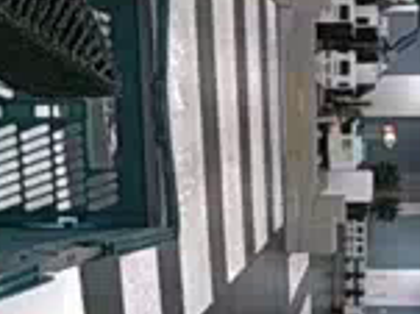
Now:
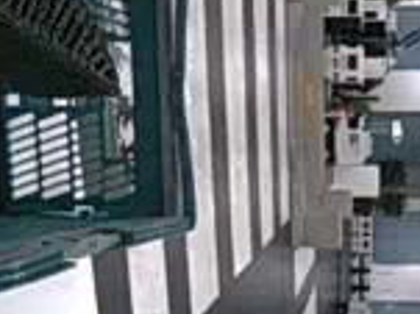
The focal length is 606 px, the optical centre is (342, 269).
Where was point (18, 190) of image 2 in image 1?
[0, 202]
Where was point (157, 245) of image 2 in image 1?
[149, 254]
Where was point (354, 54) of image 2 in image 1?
[346, 59]
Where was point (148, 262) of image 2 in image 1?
[141, 270]
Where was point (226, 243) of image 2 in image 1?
[219, 249]
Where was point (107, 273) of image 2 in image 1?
[97, 282]
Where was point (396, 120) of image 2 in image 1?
[388, 125]
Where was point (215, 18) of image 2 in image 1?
[206, 24]
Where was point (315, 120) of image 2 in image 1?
[308, 126]
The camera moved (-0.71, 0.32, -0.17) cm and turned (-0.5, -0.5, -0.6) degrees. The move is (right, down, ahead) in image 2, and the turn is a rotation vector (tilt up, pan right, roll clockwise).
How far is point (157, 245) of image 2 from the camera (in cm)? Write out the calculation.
In image 1: (149, 254)
Lens distortion: small
With the camera's turn undone = (149, 254) rotated by (0.5, 0.5, 0.6) degrees = (155, 247)
Shift in x = 155 - 157 = -2 px, too small to triangulate
Estimated depth: about 280.1 cm
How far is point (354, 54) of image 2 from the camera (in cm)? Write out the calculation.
In image 1: (346, 59)
Lens distortion: small
With the camera's turn undone = (346, 59) rotated by (0.5, 0.5, 0.6) degrees = (354, 53)
Shift in y = 53 - 54 = -1 px, too small to triangulate
Estimated depth: about 869.0 cm
